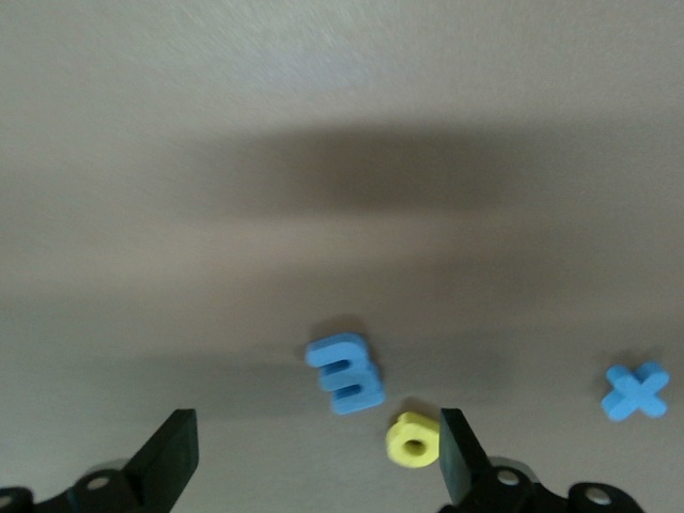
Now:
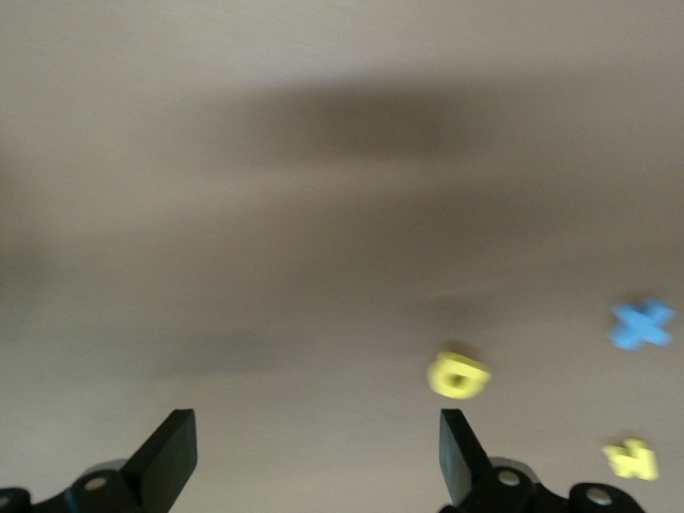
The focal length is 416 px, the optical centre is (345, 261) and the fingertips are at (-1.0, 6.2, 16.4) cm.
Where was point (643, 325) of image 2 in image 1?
[639, 393]
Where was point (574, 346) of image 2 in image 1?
[559, 415]
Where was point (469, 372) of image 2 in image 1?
[430, 437]
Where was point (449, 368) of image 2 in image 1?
[409, 433]
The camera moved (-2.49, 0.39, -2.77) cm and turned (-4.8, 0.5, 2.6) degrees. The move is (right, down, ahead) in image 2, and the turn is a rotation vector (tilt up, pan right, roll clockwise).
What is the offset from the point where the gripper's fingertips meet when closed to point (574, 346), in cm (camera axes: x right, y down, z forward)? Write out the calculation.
In image 1: (559, 415)
Lens distortion: small
With the camera's turn undone = (559, 415) rotated by (4.8, -0.5, -2.6) degrees = (555, 367)
Disparity in y = 367 − 346 = 21 px
Pixels from centre = 367 − 261 = 106 px
Depth = (focal length × move down − pixels from centre × move ahead) / disparity = (416 × 0.39 − 106 × (-2.77)) / 21 = (162.24 − (-293.62)) / 21 = 455.86 / 21 = 21.7 cm
Right of the camera ≈ 12.1 cm
Down from the camera ≈ 4.5 cm
From the fingertips = (right, down, depth) − fingertips = (12.1, 4.5, 21.7) − (-1.0, 6.2, 16.4) = (13.1, -1.7, 5.3) cm
Between the fingers? no
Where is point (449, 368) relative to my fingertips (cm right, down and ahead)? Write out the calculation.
In image 1: (409, 433)
Lens distortion: small
With the camera's turn undone = (409, 433) rotated by (4.8, -0.5, -2.6) degrees = (410, 390)
Disparity in x = 410 − 449 = -39 px
Pixels from centre = 410 − 345 = 65 px
Depth = (focal length × move right − pixels from centre × move ahead) / disparity = (416 × (-2.49) − 65 × (-2.77)) / (-39) = (-1035.84 − (-180.05)) / (-39) = -855.79 / (-39) = 21.9 cm
Right of the camera = (x − centre x) × depth / focal length = (449 − 345) × 21.9 / 416 = 5.5 cm
Down from the camera = (y − centre y) × depth / focal length = (368 − 261) × 21.9 / 416 = 5.6 cm
From the fingertips = (right, down, depth) − fingertips = (5.5, 5.6, 21.9) − (-1.0, 6.2, 16.4) = (6.5, -0.6, 5.5) cm
Between the fingers? no
